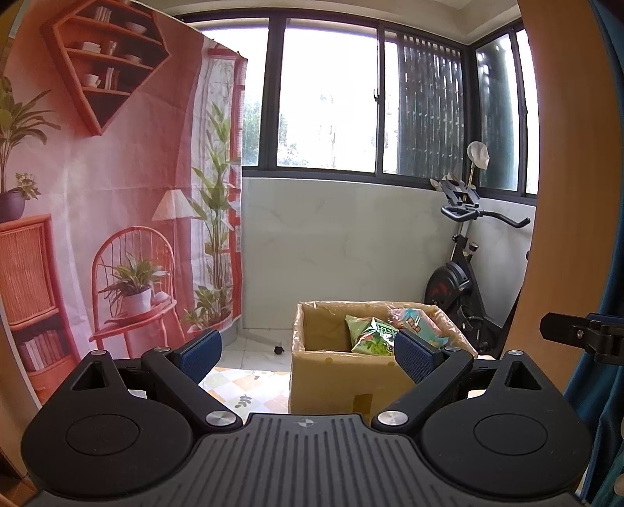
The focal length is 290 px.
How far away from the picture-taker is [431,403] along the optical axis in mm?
64

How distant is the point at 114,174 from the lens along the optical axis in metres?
0.765

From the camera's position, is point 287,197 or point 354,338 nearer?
point 354,338

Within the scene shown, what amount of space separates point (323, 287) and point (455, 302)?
83.8 cm

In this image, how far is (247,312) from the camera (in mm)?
1857

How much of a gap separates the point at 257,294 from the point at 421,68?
203.4cm

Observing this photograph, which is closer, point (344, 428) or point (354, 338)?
point (344, 428)

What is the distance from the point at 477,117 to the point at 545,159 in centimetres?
149.6

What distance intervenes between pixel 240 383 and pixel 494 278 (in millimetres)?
1484

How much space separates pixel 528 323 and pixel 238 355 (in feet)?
4.712

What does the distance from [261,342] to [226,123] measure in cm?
126.7

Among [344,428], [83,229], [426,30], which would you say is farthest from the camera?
[426,30]

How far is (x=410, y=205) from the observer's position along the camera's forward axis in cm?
176.5

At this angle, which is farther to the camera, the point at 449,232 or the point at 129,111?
the point at 449,232

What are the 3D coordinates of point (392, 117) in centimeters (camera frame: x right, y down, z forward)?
(57.0, -101.7, 176.4)

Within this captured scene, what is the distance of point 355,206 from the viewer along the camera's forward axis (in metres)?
1.751

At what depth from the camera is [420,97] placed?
1730 millimetres

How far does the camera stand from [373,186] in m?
1.725

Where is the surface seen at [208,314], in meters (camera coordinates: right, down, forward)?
(-0.514, 0.257, 1.363)

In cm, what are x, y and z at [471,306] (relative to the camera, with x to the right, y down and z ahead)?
(86.7, 23.5, 136.9)

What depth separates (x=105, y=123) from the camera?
2.206 ft

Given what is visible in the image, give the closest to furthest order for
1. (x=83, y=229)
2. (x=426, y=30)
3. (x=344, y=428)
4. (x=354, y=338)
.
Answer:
(x=344, y=428) → (x=354, y=338) → (x=83, y=229) → (x=426, y=30)

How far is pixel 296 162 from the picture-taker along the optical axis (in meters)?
1.804
